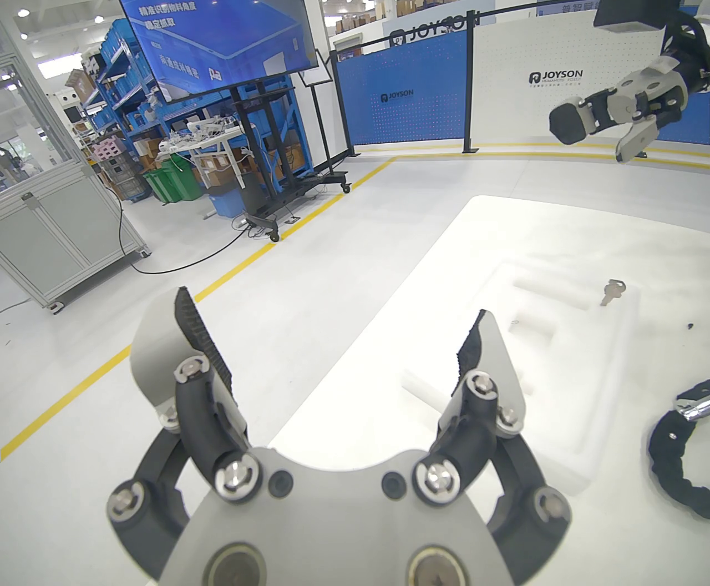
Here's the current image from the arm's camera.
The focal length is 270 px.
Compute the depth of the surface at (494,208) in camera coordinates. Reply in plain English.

In camera coordinates, the surface at (494,208) has a depth of 0.65 m.

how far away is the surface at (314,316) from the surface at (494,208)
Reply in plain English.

Going straight from the surface at (494,208) to the surface at (314,316) covers 0.94 m.

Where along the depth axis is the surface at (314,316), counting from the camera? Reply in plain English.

The distance from the camera to the surface at (314,316) comes out to 1.37 m.

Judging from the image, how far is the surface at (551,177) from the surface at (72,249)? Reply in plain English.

Straight-line distance, the surface at (551,177) to the surface at (72,249): 3.93 m.

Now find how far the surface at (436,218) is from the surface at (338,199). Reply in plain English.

The surface at (338,199) and the surface at (436,218) are 1.05 m apart.

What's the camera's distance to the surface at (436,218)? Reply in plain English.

Measured from the camera, the surface at (436,218) is 1.87 m away.

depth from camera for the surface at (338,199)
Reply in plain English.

The surface at (338,199) sits 2.55 m from the camera.

